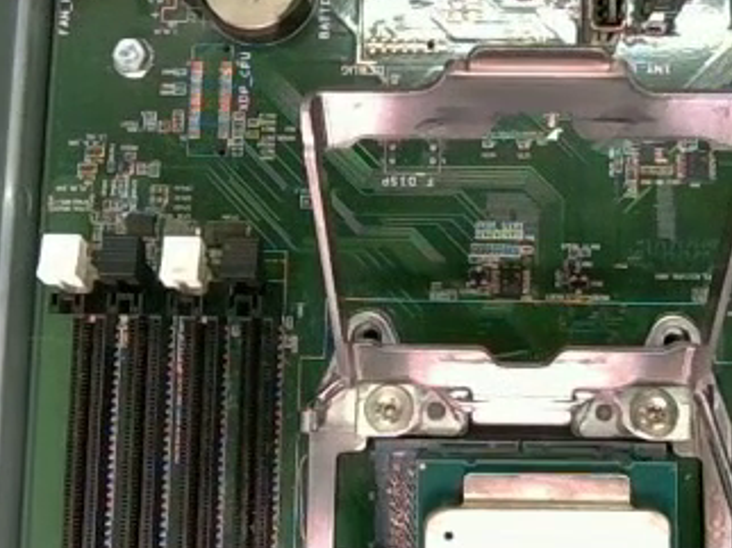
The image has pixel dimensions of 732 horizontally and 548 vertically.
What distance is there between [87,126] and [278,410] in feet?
0.214

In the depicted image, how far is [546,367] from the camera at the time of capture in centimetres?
15.8

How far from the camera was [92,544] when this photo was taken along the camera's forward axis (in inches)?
6.67

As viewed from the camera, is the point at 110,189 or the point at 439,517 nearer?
the point at 439,517

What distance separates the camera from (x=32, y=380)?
0.568 feet

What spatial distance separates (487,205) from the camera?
0.165m

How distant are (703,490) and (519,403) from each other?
0.036 m

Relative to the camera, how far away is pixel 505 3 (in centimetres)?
16.7

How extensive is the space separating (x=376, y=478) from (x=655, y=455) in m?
0.049

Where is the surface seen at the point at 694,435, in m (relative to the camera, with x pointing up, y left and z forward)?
(-0.029, -0.058, 0.155)

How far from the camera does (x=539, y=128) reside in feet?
0.543

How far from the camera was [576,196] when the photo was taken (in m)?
0.163

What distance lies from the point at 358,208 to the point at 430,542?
0.061 metres

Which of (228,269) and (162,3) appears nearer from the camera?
(228,269)

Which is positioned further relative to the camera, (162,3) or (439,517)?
(162,3)

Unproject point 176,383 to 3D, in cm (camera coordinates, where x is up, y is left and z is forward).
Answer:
(-1.9, 3.4, 16.8)

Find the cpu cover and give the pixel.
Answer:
(537, 76)

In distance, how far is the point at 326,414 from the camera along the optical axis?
16.5 centimetres
